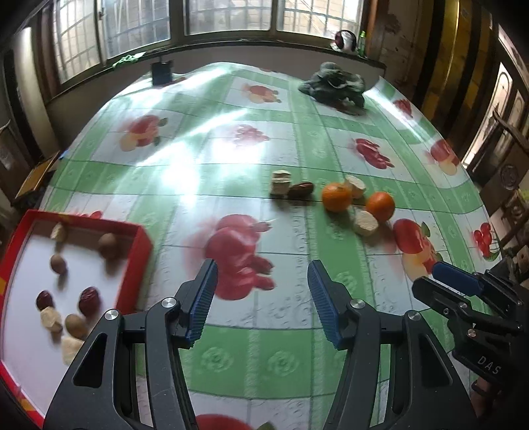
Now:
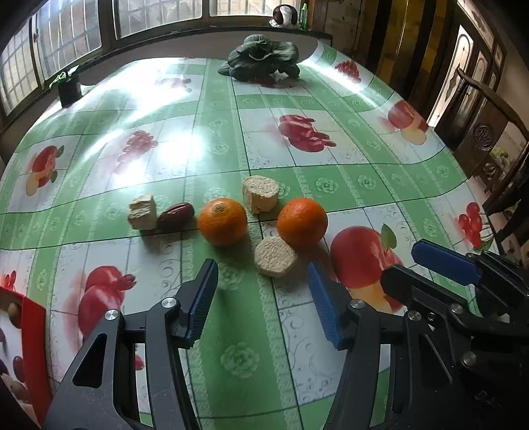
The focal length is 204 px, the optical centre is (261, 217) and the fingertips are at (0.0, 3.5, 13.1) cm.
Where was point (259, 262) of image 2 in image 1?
[359, 223]
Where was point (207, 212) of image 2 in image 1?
[332, 189]
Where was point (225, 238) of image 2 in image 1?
[340, 208]
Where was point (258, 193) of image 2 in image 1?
[355, 185]
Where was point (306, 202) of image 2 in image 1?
[385, 194]
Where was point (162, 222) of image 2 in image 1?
[293, 191]
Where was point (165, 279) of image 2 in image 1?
[295, 228]
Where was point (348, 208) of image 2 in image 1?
[402, 207]
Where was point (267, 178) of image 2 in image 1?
[357, 178]
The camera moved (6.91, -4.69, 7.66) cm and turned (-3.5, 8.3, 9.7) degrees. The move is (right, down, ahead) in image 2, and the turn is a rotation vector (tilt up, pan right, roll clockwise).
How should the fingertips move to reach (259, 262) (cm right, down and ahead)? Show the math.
Same point in image 1: (359, 223)
Lens distortion: too large to triangulate
Depth by eye: about 12.2 cm
Right of the camera = (x - centre x) * depth / focal length = (259 - 261) * 12.2 / 204 = -0.1 cm
Down from the camera = (y - centre y) * depth / focal length = (262 - 217) * 12.2 / 204 = 2.7 cm
Offset = (right, down, depth) - fingertips = (-0.1, 2.7, 12.2) - (0.0, 3.5, 13.1) = (-0.1, -0.8, -0.9) cm
Between the fingers? yes
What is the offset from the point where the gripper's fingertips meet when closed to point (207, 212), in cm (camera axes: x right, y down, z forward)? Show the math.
Same point in image 1: (332, 189)
Lens distortion: small
Corrected for the turn = (332, 189) rotated by (3.5, -8.3, -9.7) degrees = (294, 169)
Shift in x = 294 - 207 = 87 px
Pixels from centre = 294 - 261 = 33 px
Depth = (focal length * move right - pixels from centre * move ahead) / shift = (204 * 6.91 - 33 * 7.66) / 87 = (1409.64 - 252.78) / 87 = 1156.86 / 87 = 13.3 cm
Right of the camera = (x - centre x) * depth / focal length = (207 - 261) * 13.3 / 204 = -3.5 cm
Down from the camera = (y - centre y) * depth / focal length = (212 - 217) * 13.3 / 204 = -0.3 cm
Offset = (right, down, depth) - fingertips = (-3.5, -0.3, 13.3) - (0.0, 3.5, 13.1) = (-3.5, -3.8, 0.2) cm
Between the fingers? no
